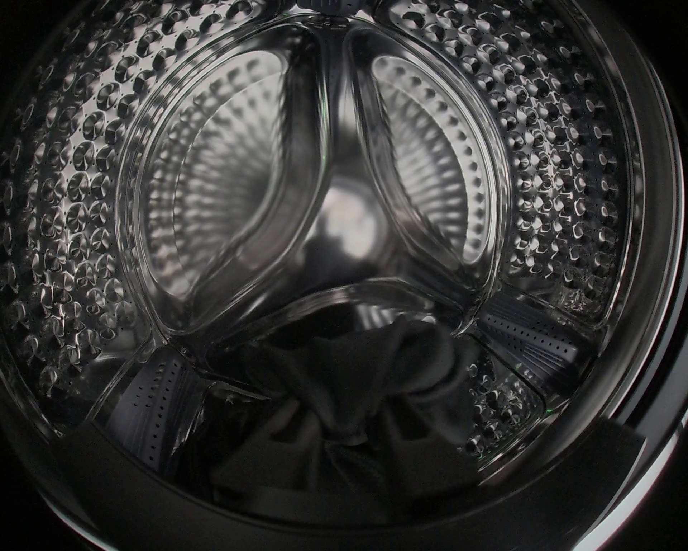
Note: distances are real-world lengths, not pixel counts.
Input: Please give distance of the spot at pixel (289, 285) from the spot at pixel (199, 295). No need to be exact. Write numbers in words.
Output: One hundred one millimetres.
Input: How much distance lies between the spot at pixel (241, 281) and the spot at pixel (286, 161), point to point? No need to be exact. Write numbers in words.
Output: One hundred twelve millimetres.
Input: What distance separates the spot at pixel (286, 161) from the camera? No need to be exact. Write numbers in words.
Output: One hundred thirty-two millimetres.
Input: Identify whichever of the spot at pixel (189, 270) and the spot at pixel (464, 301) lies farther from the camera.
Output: The spot at pixel (464, 301).
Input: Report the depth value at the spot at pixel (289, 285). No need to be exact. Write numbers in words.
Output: One hundred sixty-six millimetres.
